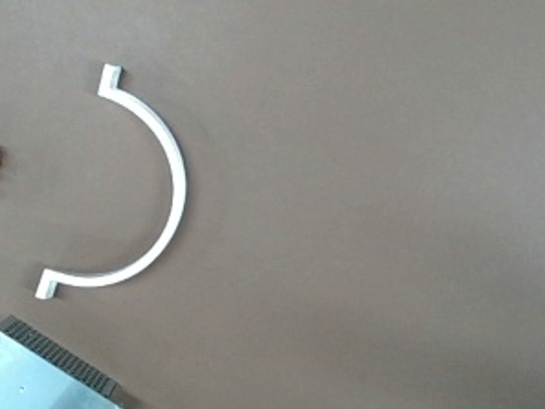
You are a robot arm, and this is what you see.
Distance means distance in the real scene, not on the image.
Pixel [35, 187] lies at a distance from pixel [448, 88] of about 35 cm.
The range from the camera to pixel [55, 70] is 57 cm.
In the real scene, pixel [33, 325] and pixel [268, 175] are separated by 24 cm, point to point.
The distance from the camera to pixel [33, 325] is 60 cm.
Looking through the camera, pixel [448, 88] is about 58 cm away.
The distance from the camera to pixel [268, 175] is 58 cm.
